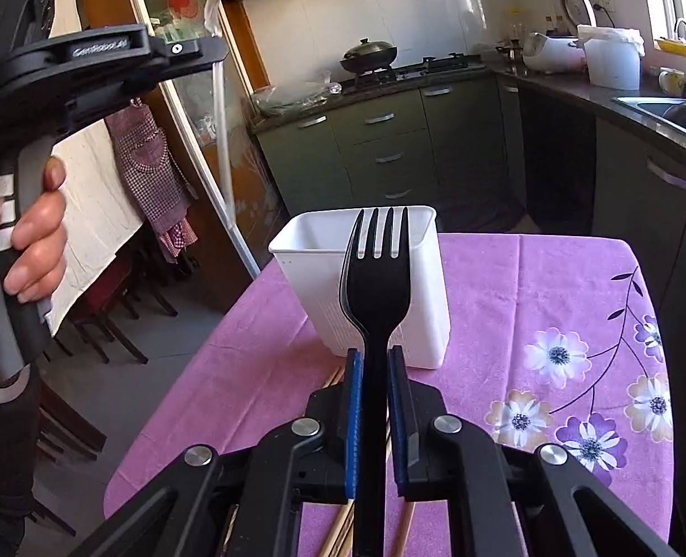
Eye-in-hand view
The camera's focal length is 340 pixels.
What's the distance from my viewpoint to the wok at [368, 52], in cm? ~147.8 cm
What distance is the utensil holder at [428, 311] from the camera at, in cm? ~27.7 cm
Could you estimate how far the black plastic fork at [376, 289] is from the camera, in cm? ~12.8 cm
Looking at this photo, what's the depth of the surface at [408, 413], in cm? ~8.5 cm
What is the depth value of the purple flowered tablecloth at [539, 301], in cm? ~35.0 cm
